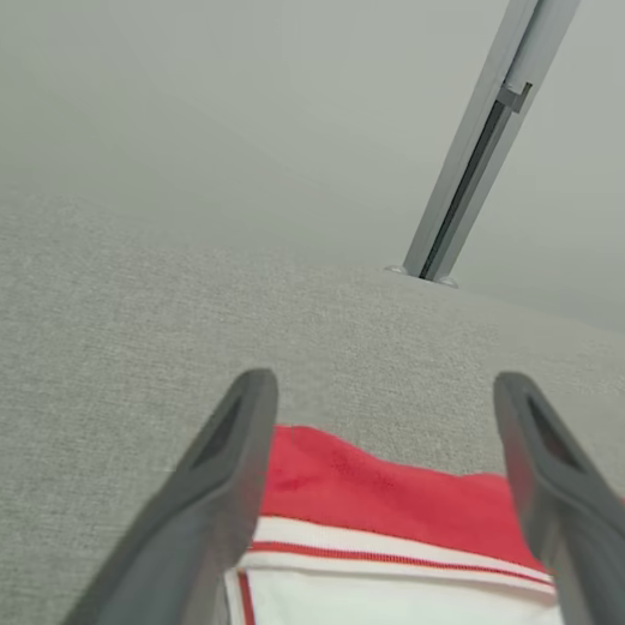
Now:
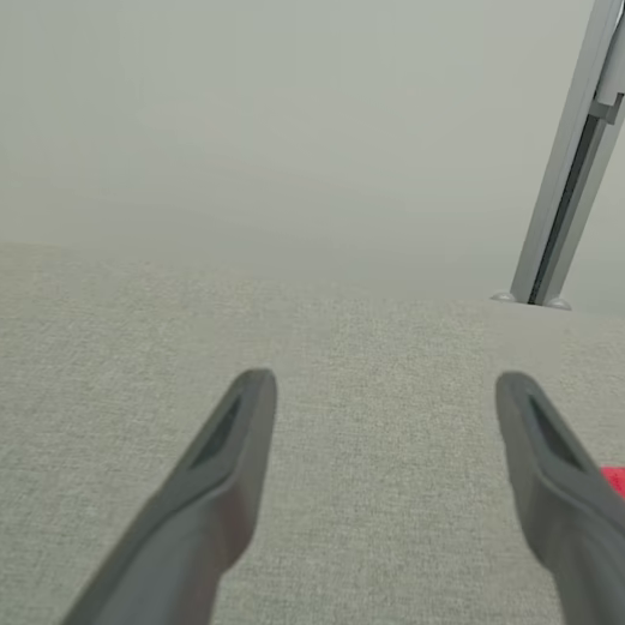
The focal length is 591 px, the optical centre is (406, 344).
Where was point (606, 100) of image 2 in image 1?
[514, 87]
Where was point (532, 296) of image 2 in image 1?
[424, 271]
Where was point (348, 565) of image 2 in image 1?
hidden
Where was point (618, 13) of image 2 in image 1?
[535, 1]
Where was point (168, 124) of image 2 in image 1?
[45, 32]
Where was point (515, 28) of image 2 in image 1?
out of view
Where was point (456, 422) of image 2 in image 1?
[349, 392]
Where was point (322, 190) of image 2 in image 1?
[216, 133]
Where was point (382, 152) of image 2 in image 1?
[285, 103]
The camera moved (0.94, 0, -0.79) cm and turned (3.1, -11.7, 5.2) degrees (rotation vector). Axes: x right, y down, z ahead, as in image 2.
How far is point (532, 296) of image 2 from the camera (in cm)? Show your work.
Same point in image 1: (424, 271)
Lens distortion: small
Without the rotation = (424, 271) rotated by (-3.1, 11.7, -5.2) degrees = (541, 295)
Shift in x = 541 - 532 = 9 px, too small to triangulate
Depth ≈ 80.9 cm
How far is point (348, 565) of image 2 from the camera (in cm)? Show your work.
Same point in image 1: hidden, so can't triangulate
Depth ≈ 22.4 cm
